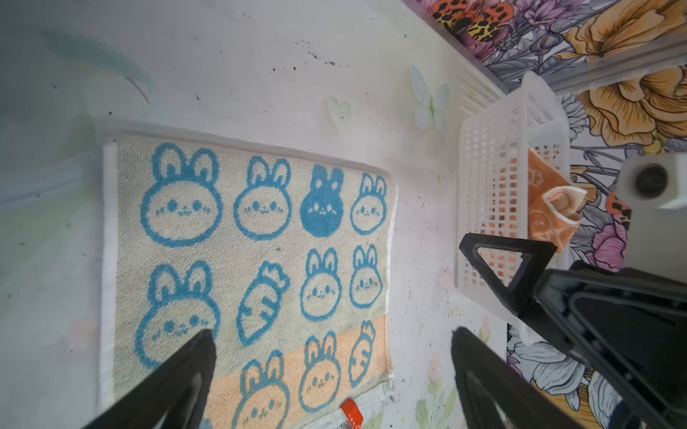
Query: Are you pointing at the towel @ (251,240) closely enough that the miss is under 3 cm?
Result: No.
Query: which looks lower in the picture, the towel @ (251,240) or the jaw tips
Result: The jaw tips.
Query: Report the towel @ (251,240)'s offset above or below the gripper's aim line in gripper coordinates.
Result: 2.8 cm down.
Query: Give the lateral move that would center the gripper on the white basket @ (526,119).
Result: 25.4 cm to the right.
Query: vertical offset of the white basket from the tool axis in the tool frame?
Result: 4.1 cm up.
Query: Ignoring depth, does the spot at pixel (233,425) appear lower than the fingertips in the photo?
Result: Yes.
